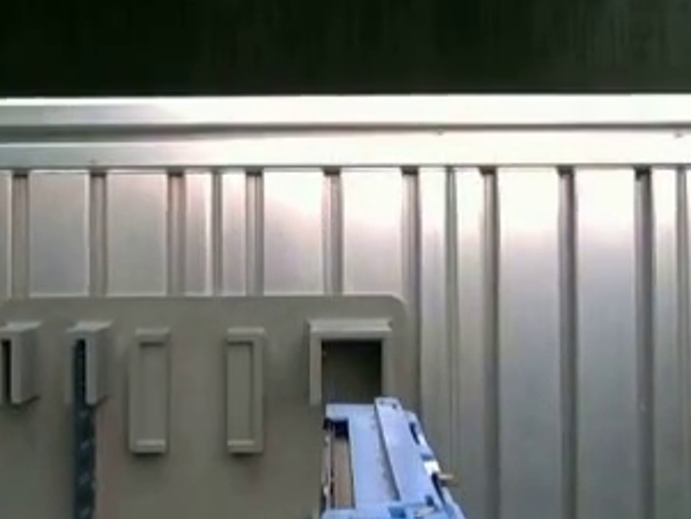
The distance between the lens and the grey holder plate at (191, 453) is 45.0 centimetres.
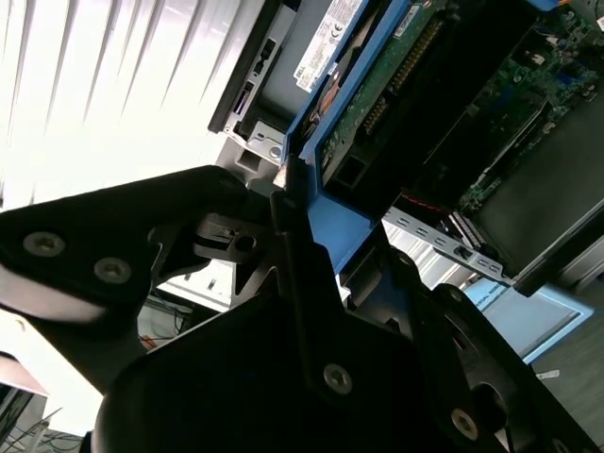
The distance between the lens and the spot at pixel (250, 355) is 6.8 centimetres.
